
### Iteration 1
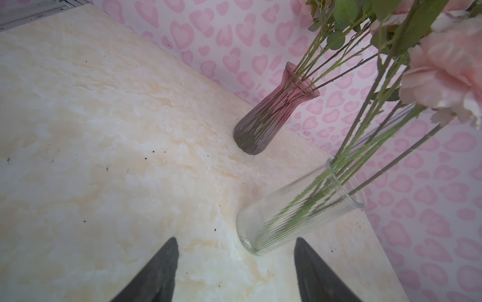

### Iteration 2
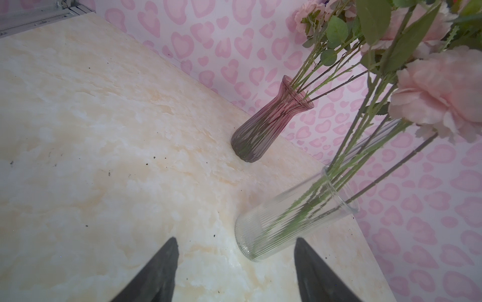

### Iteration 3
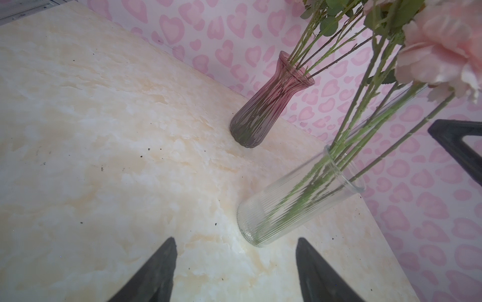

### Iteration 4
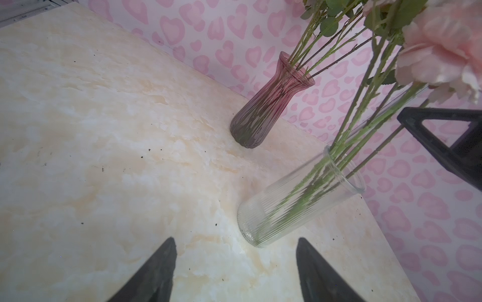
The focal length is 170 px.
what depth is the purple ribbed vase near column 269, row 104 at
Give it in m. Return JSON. {"value_m": 0.391}
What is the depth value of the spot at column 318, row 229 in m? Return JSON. {"value_m": 0.434}
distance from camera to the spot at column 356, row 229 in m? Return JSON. {"value_m": 0.538}
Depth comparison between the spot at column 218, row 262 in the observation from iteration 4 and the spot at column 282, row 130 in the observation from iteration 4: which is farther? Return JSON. {"value": "spot at column 282, row 130 in the observation from iteration 4"}
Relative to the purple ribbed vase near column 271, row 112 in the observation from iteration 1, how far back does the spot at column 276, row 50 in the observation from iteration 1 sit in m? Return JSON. {"value_m": 0.170}
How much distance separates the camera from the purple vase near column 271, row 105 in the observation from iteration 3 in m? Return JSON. {"value_m": 0.389}
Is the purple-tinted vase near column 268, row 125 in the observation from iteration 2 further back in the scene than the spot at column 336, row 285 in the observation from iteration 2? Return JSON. {"value": true}
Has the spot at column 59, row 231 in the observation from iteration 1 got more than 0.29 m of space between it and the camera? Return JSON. {"value": false}
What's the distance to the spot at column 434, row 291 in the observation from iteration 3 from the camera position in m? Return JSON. {"value_m": 0.527}
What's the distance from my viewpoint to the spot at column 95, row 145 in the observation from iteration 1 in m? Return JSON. {"value_m": 0.261}
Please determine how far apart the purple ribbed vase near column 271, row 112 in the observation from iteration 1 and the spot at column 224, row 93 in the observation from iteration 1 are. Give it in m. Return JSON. {"value_m": 0.250}
